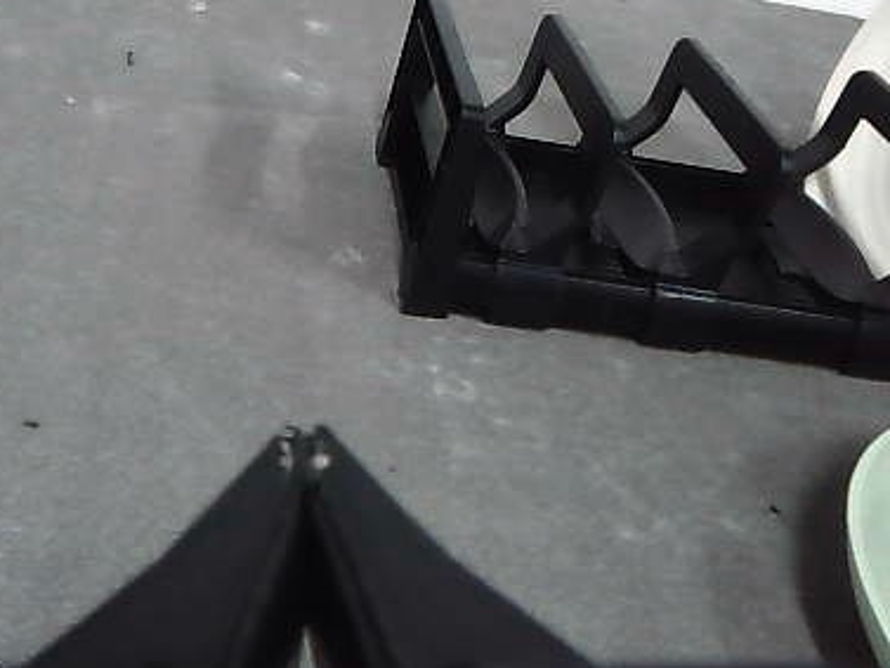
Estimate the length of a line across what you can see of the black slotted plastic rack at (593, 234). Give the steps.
Actual size ≈ 10.0 cm
Edge pixels: (697, 348), (734, 84)
Size in the image = √((734 - 697)² + (348 - 84)²) = 267 px
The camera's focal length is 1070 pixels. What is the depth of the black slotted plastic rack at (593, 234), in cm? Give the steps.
Distance = focal length · actual size / size in the image = 1070 · 10.0 / 267 = 40.1 cm
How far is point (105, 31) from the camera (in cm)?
50.7
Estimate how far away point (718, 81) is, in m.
0.41
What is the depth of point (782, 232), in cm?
43.5
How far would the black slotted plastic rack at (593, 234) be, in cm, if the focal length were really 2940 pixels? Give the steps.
Distance = focal length · actual size / size in the image = 2940 · 10.0 / 267 = 110.1 cm
